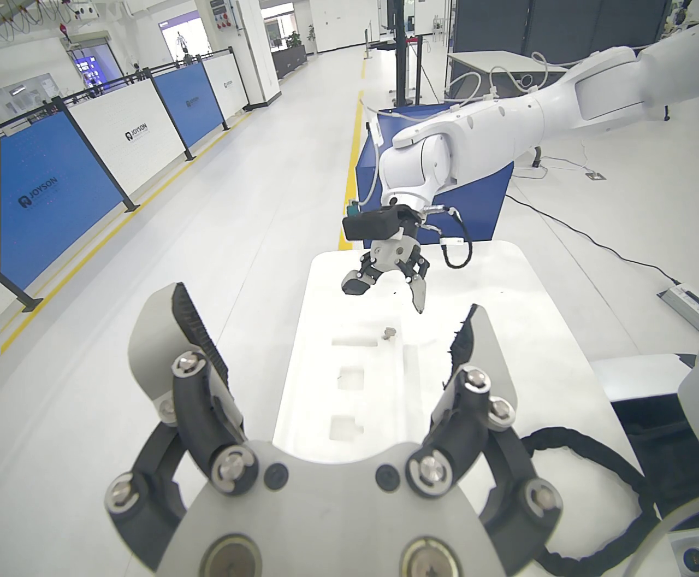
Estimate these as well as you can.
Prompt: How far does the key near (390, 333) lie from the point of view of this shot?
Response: 0.54 m from the camera.

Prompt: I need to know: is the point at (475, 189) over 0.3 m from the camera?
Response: yes

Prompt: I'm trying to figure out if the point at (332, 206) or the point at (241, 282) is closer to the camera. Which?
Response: The point at (241, 282) is nearer the lens.

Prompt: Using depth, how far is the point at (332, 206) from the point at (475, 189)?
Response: Around 1.64 m.

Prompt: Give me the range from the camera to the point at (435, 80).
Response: Around 3.88 m.

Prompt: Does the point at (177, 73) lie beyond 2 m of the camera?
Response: yes

